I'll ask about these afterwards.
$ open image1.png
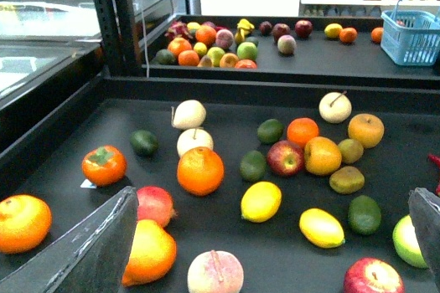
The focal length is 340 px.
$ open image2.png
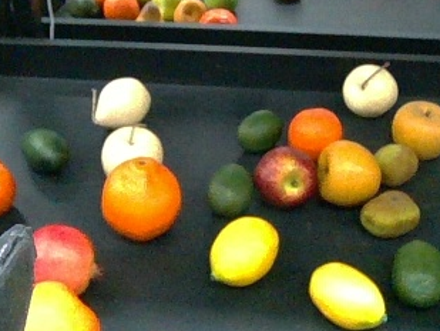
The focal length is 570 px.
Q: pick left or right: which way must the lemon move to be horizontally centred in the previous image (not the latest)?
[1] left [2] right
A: [1]
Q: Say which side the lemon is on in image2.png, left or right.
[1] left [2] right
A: [2]
